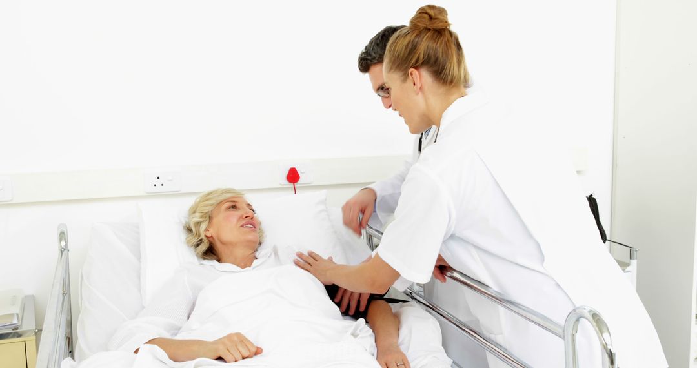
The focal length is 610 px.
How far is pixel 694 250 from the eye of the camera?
2471 mm

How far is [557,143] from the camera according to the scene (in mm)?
1513

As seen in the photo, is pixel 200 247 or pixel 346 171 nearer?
pixel 200 247

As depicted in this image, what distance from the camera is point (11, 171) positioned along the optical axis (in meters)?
2.29

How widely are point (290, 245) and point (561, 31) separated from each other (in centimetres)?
160

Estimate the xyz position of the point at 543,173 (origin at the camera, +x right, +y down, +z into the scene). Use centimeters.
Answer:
(45, -2, 141)

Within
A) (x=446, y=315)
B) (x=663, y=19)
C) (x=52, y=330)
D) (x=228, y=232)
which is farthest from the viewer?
(x=663, y=19)

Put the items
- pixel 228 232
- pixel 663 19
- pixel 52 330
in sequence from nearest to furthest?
pixel 52 330 < pixel 228 232 < pixel 663 19

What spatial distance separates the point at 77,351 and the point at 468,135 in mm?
1346

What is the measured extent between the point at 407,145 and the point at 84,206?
1.35 m

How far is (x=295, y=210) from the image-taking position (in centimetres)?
235

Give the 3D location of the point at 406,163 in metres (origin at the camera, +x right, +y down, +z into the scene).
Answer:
(0.22, -0.08, 2.35)

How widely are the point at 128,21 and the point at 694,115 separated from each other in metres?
2.27

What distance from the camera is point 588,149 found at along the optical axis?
2.87 meters

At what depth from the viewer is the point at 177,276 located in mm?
1967

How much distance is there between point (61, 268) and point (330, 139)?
3.83 feet

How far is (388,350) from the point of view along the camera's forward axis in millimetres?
1676

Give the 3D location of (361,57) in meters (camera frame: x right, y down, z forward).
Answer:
(0.04, -0.43, 2.07)

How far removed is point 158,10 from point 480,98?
1.44 metres

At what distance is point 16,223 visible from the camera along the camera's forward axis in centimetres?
232

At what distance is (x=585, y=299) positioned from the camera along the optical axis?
137cm

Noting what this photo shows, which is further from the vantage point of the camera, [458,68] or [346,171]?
[346,171]
